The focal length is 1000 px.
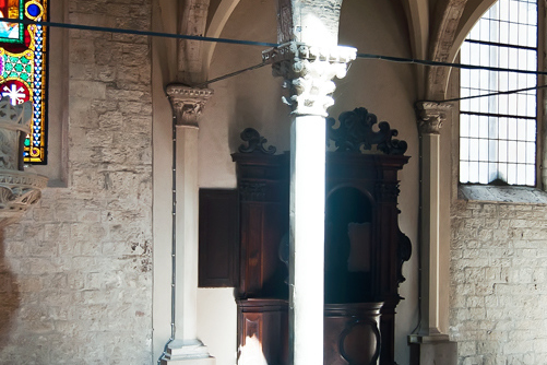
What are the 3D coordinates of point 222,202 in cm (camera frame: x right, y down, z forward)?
(-47, 19, 925)

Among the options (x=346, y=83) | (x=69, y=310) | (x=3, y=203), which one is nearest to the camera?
(x=3, y=203)

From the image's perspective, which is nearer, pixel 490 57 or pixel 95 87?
pixel 95 87

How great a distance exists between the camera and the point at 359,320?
904cm

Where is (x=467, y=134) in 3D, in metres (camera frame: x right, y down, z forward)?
(2.18, -0.53, 11.18)

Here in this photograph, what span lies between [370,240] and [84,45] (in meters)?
3.21

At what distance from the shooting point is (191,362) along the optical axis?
28.7 ft

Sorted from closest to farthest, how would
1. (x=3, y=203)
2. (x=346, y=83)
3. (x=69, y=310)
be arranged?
(x=3, y=203) → (x=69, y=310) → (x=346, y=83)

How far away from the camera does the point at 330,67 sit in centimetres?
661

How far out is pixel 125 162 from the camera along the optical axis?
8741 millimetres

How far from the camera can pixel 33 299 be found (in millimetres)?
8343

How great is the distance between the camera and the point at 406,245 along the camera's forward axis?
9631 mm

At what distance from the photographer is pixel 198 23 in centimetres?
873

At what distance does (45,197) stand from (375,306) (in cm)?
308

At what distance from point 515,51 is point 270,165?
13.0 feet

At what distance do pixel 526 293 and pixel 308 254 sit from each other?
209 inches

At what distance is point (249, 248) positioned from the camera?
29.9 feet

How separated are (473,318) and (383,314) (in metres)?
1.94

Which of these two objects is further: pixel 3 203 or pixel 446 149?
pixel 446 149

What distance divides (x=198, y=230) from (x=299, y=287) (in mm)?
2677

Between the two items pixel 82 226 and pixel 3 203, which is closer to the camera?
pixel 3 203

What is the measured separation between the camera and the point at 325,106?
670 centimetres

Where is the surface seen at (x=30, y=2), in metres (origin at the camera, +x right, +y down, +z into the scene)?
(-2.11, -1.55, 8.61)
